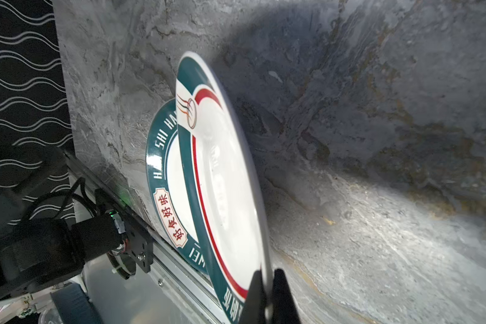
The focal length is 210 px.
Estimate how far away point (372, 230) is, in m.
0.141
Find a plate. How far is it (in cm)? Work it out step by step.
Position in the image: (162, 155)
Edges: (156, 114), (182, 256)
Size in the image = √((182 - 156)² + (256 - 114)²) = 144 px
True size ≈ 16.2 cm
Distance = focal length · true size / size in the image = 210 · 16.2 / 144 = 23.6 cm
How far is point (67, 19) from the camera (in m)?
0.364
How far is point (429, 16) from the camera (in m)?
0.106
